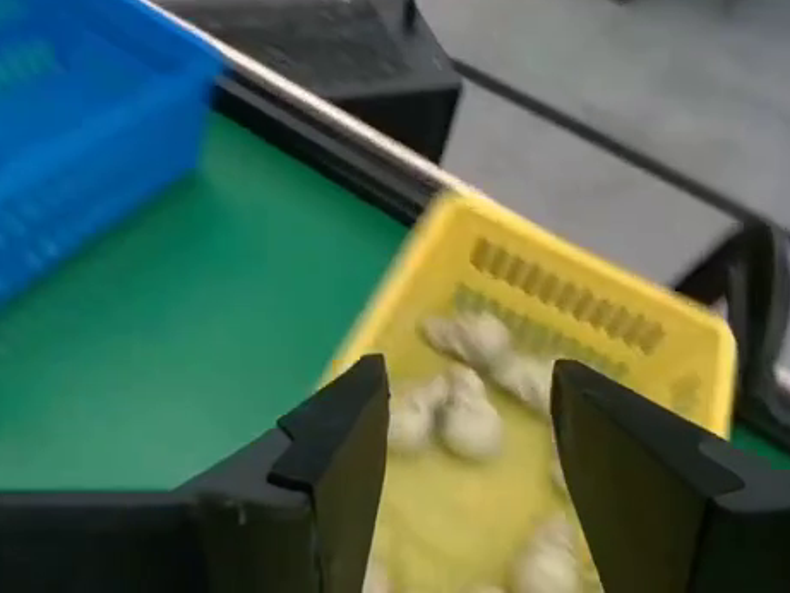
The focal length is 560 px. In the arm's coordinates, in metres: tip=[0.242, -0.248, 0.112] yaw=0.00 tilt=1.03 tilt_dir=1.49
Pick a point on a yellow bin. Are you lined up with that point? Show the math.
Yellow bin: at (569, 302)
Where the gripper would land if lowered vertically: (412, 521)
Error right in the picture ≈ 0.054 m
Error up in the picture ≈ 0.072 m
Picture right, in the arm's axes = (cos(yaw), sin(yaw)) = (cos(0.00), sin(0.00)) = (1.000, 0.000)
Picture up, in the arm's axes = (-sin(yaw), cos(yaw)) = (0.000, 1.000)
Move = error right · picture right + error up · picture up = 0.054 · (1.000, 0.000) + 0.072 · (0.000, 1.000) = (0.054, 0.072) m
Target = tip + move = (0.242, -0.248) + (0.054, 0.072) = (0.296, -0.176) m
Distance to move = √(0.054² + 0.072²) = 0.090 m
Lined up (within 0.02 m)? 0.090 ≥ 0.02, so no
